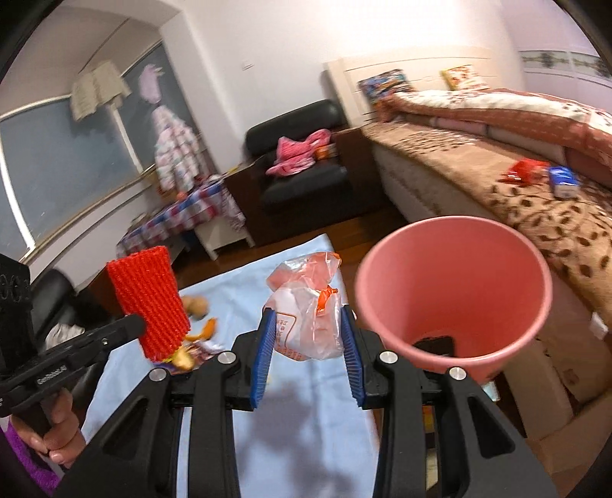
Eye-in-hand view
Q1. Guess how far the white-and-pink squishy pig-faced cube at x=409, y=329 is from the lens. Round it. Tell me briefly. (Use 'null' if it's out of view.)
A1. null

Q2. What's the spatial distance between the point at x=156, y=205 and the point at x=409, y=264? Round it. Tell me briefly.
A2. My estimate is 2.64m.

